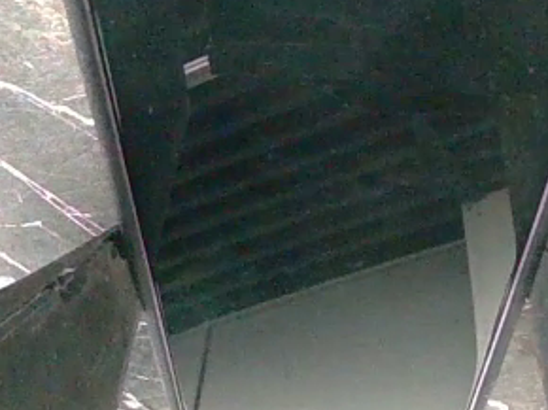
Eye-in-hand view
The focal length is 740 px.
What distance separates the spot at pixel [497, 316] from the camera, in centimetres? 15.1
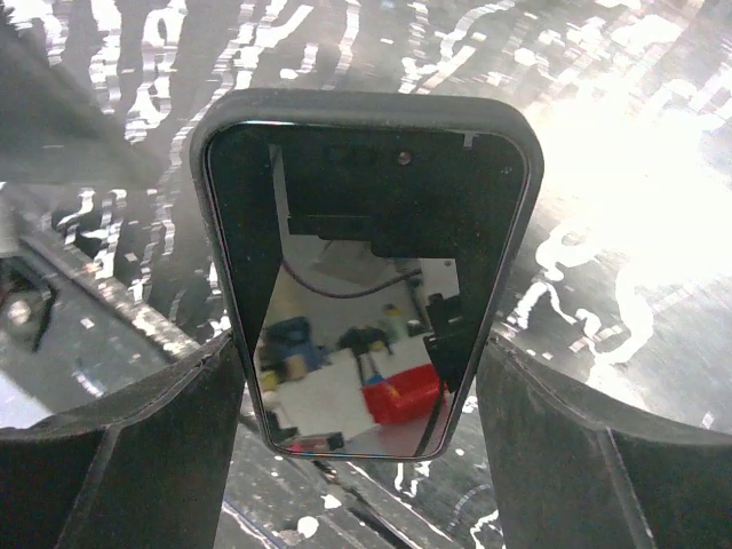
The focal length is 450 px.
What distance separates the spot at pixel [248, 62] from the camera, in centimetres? 27.9
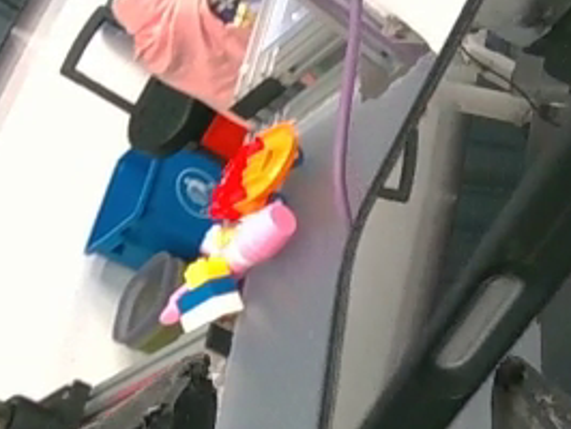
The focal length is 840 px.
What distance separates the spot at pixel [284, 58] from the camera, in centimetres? 106.5
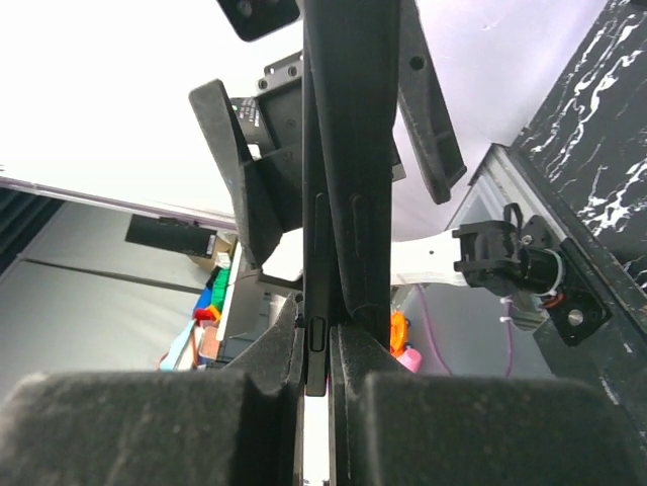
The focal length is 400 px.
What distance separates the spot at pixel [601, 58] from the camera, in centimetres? 53.7
